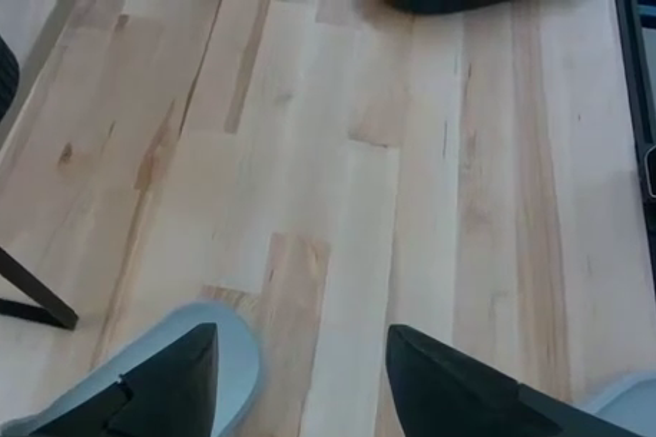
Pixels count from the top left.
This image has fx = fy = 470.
**Report the distance the light grey slide located at (239, 363) lies ahead of the fingertips along the gripper's heading.
A) 11.4 in B) 2.8 in C) 5.6 in D) 22.9 in**
C

**How far must the arm move sideways so the gripper is aligned with the light grey slide located at (239, 363)?
A) right 0.9 in B) left 0.9 in**
B

**Vertically, in the gripper's view, how far is the light grey slide located at (239, 363) from the jaws' center line?
A) up 3.8 in B) down 3.8 in**
B

